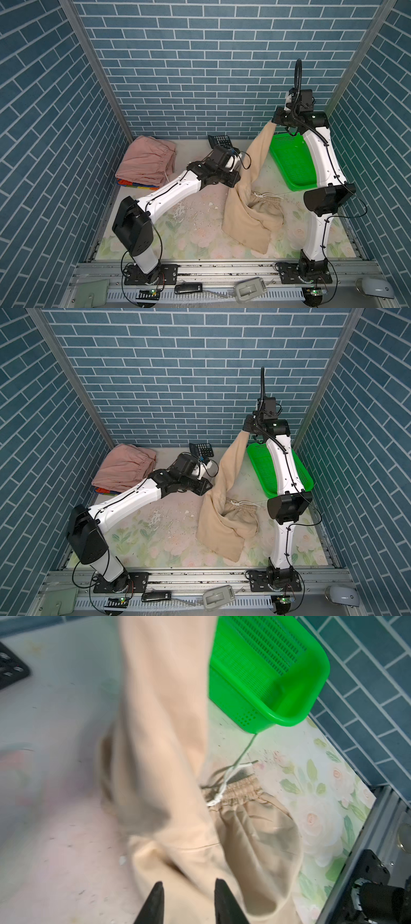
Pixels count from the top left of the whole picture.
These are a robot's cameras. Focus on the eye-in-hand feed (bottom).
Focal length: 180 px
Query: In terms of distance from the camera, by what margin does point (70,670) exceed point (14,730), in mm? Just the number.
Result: 63
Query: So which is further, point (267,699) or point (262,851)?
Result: point (267,699)
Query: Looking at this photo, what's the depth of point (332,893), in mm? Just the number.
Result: 375
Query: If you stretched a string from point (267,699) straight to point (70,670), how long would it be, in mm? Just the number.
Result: 422
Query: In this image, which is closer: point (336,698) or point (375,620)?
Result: point (375,620)
